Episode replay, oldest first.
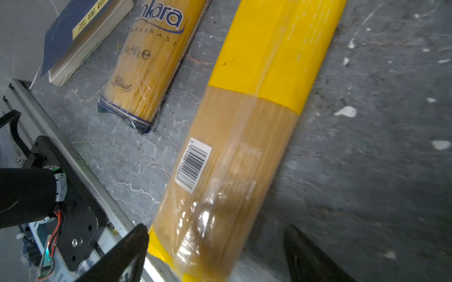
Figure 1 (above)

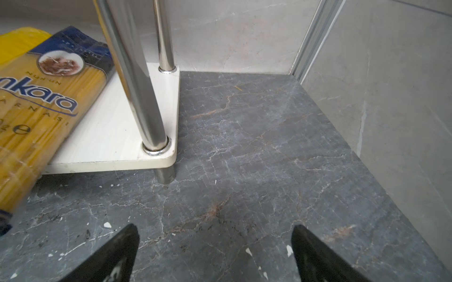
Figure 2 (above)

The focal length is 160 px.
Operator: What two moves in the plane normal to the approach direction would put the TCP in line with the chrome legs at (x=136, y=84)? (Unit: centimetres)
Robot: Left 5.5 cm and up 7.0 cm.
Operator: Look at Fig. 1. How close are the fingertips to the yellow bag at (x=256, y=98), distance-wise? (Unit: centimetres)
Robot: About 8.9 cm.
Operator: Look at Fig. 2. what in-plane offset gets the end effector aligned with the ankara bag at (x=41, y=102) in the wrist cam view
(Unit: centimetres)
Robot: Left 16.9 cm and up 4.9 cm.
